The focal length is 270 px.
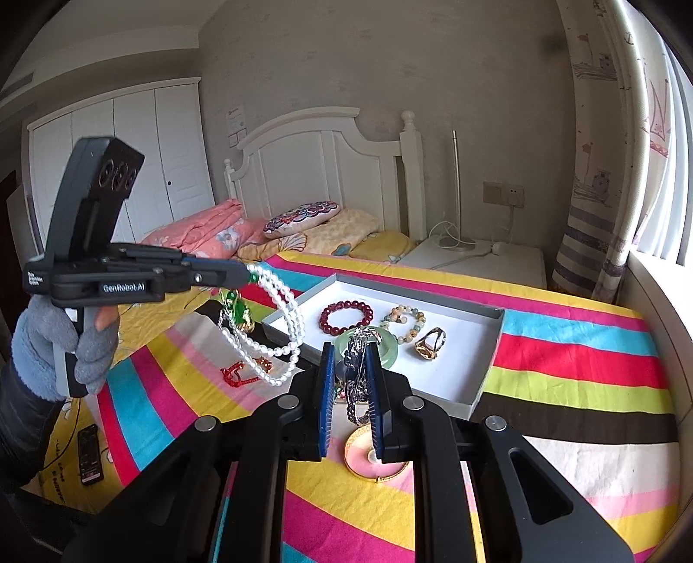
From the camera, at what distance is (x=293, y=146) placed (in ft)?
4.448

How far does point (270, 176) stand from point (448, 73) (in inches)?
48.26

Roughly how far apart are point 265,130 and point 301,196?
508 millimetres

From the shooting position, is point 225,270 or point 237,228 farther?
point 237,228

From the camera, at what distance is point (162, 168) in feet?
5.596

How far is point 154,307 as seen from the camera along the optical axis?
0.919m

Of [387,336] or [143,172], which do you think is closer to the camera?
[387,336]

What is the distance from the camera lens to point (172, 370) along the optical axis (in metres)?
0.324

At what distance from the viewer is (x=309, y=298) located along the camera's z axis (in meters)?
0.430

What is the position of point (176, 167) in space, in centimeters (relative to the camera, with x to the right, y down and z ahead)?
(-150.1, -102.8, 179.7)

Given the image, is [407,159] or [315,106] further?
[315,106]

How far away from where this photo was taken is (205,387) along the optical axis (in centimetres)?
29.2

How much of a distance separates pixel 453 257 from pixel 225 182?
1943 mm

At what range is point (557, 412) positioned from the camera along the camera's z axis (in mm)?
187

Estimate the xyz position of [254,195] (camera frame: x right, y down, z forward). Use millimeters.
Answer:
(-667, -641, 1743)

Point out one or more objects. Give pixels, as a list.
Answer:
- pastel bead bracelet (404, 325)
- remote (89, 453)
- dark red bead bracelet (345, 316)
- white pearl necklace (282, 329)
- shallow white tray (481, 372)
- pale green bangle (390, 353)

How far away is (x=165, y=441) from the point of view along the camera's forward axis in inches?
8.30

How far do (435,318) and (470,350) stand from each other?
3.17 inches
